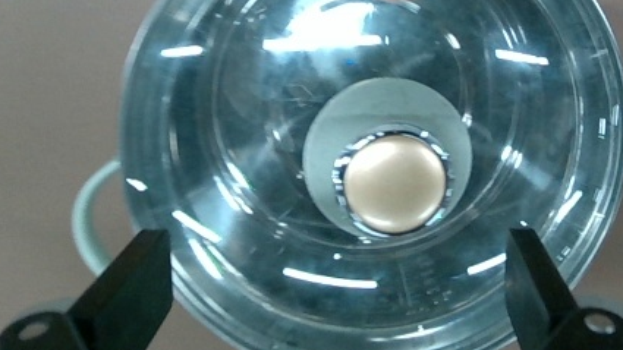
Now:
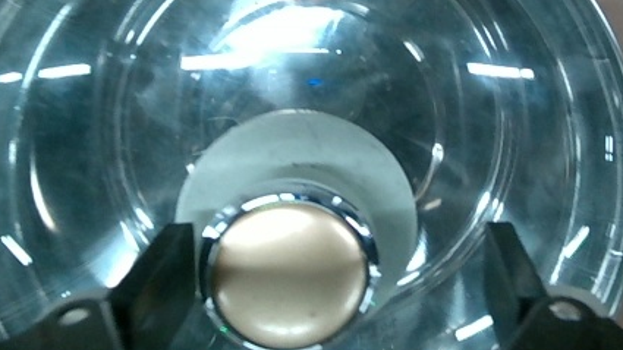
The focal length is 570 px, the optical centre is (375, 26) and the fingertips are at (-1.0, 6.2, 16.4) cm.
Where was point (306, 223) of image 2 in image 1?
[406, 149]
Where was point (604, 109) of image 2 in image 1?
[603, 87]
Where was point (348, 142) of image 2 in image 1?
[427, 100]
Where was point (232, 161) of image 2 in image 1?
[346, 112]
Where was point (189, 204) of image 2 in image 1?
[317, 141]
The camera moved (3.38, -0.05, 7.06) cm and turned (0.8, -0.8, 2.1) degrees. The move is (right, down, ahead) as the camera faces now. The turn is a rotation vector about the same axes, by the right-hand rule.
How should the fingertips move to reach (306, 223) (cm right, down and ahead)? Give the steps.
In image 1: (406, 149)
Lens distortion: small
Without the rotation = (406, 149) rotated by (-0.8, 0.8, -2.1) degrees = (419, 156)
Disparity in x = 419 - 306 = 113 px
Pixels from centre = 419 - 375 = 44 px
Depth = (focal length * move right - pixels from centre * move ahead) / disparity = (570 * 3.38 - 44 * 7.06) / 113 = (1926.6 - 310.64) / 113 = 1615.96 / 113 = 14.3 cm
Right of the camera = (x - centre x) * depth / focal length = (306 - 375) * 14.3 / 570 = -1.7 cm
Down from the camera = (y - centre y) * depth / focal length = (223 - 26) * 14.3 / 570 = 4.9 cm
Offset = (right, down, depth) - fingertips = (-1.7, 4.9, 14.3) - (-1.0, 6.2, 16.4) = (-0.7, -1.3, -2.1) cm
Would closing now pinch that exact spot? maybe
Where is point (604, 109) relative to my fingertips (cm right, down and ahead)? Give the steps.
In image 1: (603, 87)
Lens distortion: small
Without the rotation = (603, 87) rotated by (-0.8, 0.8, -2.1) degrees = (615, 87)
Disparity in y = 87 - 109 = -22 px
Pixels from centre = 87 - 26 = 61 px
Depth = (focal length * move down - pixels from centre * move ahead) / disparity = (570 * (-0.05) - 61 * 7.06) / (-22) = (-28.5 - 430.66) / (-22) = -459.16 / (-22) = 20.9 cm
Right of the camera = (x - centre x) * depth / focal length = (604 - 375) * 20.9 / 570 = 8.4 cm
Down from the camera = (y - centre y) * depth / focal length = (109 - 26) * 20.9 / 570 = 3.0 cm
Offset = (right, down, depth) - fingertips = (8.4, 3.0, 20.9) - (-1.0, 6.2, 16.4) = (9.4, -3.2, 4.5) cm
Would closing now pinch that exact spot? no
